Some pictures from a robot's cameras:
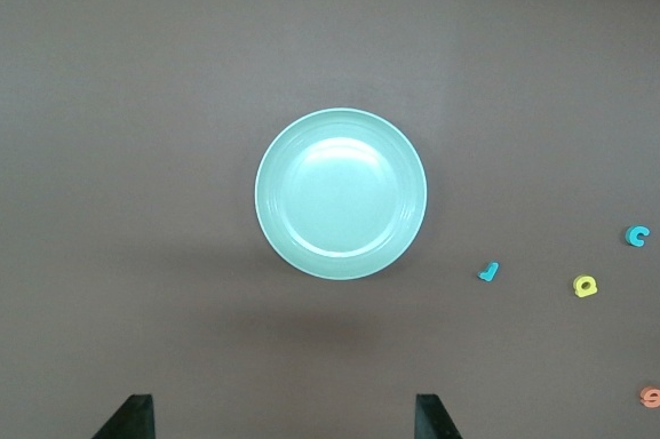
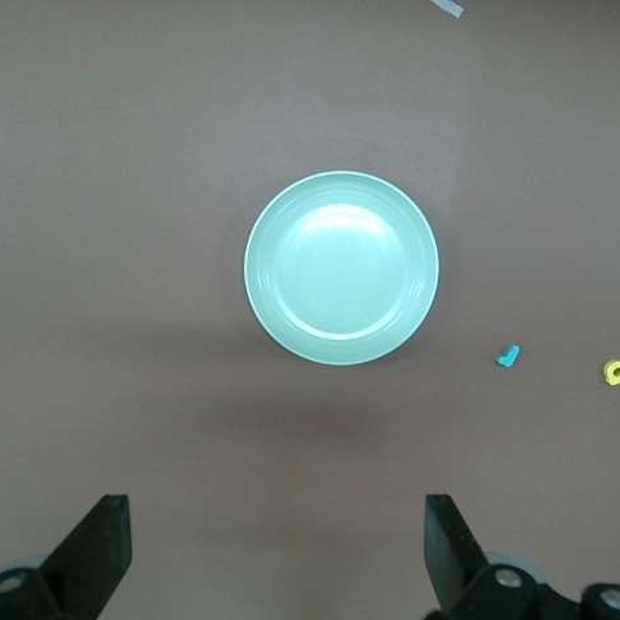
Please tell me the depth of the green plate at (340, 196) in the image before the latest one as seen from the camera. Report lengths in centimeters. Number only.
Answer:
52.8
